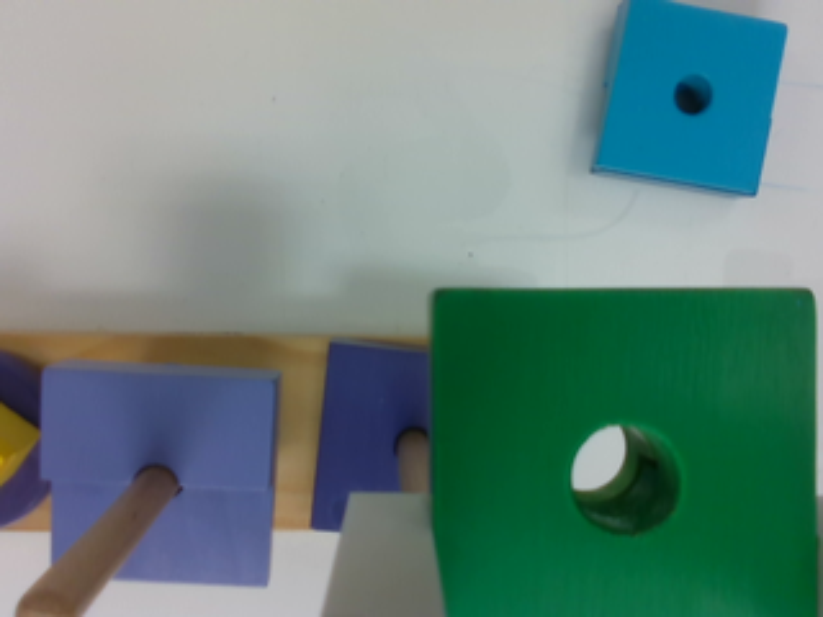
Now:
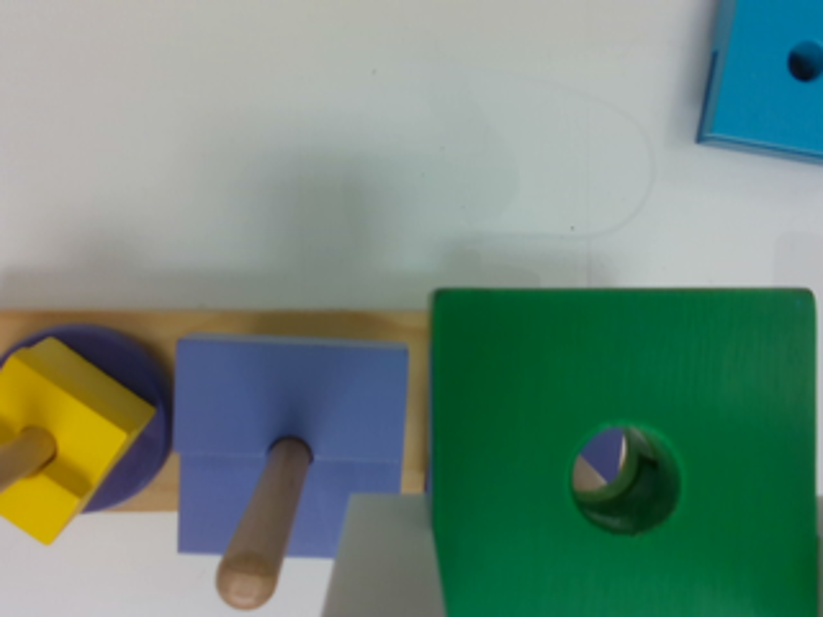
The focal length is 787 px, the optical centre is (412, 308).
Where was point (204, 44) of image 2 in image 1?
[104, 69]
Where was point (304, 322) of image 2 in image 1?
[200, 345]
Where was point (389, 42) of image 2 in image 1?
[288, 69]
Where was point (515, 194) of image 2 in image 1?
[414, 220]
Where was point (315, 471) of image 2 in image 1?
[182, 499]
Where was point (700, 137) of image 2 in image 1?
[592, 168]
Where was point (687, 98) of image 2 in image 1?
[583, 129]
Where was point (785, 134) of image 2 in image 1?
[672, 167]
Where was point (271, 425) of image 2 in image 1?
[137, 453]
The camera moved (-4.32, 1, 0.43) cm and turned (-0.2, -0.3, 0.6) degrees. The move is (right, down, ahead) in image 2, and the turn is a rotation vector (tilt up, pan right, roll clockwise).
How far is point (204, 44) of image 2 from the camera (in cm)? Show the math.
Same point in image 1: (104, 69)
Lens distortion: small
With the camera's turn undone = (104, 69) rotated by (0.2, 0.3, -0.6) degrees = (106, 70)
Parallax in x = 106 - 204 = -98 px
Pixels from centre = 106 - 412 = -306 px
Depth = (focal length * move right - pixels from centre * move ahead) / parallax = (787 * (-4.32) - (-306) * 0.43) / (-98) = (-3399.84 - (-131.58)) / (-98) = -3268.26 / (-98) = 33.3 cm
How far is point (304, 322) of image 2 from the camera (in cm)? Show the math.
Same point in image 1: (200, 345)
Lens distortion: small
With the camera's turn undone = (200, 345) rotated by (0.2, 0.3, -0.6) degrees = (205, 344)
Parallax in x = 205 - 304 = -99 px
Pixels from centre = 205 - 412 = -207 px
Depth = (focal length * move right - pixels from centre * move ahead) / parallax = (787 * (-4.32) - (-207) * 0.43) / (-99) = (-3399.84 - (-89.01)) / (-99) = -3310.83 / (-99) = 33.4 cm
